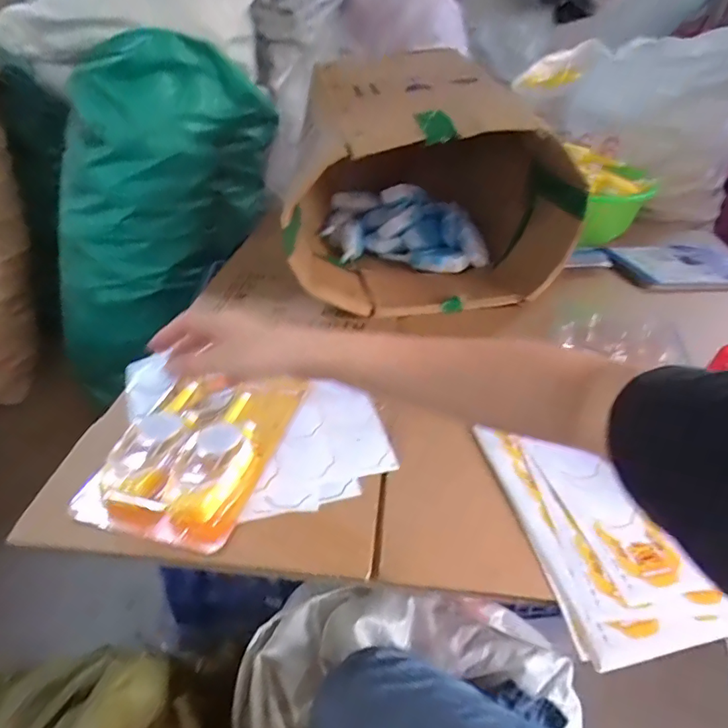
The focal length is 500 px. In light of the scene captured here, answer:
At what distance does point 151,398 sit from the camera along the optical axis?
57.6 cm

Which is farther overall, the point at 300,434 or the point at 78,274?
the point at 78,274

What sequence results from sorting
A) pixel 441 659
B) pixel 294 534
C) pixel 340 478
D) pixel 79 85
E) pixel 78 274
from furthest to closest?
pixel 78 274 > pixel 79 85 > pixel 441 659 > pixel 340 478 > pixel 294 534

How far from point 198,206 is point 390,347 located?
28.82 inches

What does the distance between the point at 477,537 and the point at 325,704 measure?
0.215 m

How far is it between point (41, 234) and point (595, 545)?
1.584m

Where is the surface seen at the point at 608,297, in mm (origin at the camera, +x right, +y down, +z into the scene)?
(442, -120, 898)

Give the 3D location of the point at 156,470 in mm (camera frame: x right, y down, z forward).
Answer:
(-210, 107, 502)

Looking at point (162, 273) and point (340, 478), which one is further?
point (162, 273)

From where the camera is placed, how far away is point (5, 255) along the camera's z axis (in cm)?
125.2

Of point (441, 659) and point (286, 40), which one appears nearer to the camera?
point (441, 659)

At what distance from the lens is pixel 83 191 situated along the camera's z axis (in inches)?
36.37

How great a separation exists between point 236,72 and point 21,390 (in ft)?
3.011

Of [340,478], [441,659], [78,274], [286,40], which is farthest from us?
[286,40]

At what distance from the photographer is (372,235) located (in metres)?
0.931

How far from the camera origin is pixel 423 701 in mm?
462

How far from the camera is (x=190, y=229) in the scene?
3.188 ft

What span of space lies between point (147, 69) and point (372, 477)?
75.6 cm

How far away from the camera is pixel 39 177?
1.352 meters

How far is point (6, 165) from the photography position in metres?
1.235

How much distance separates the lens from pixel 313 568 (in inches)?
17.48

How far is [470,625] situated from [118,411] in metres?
0.504

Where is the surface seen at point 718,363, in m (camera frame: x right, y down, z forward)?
(0.405, 0.000, 0.568)
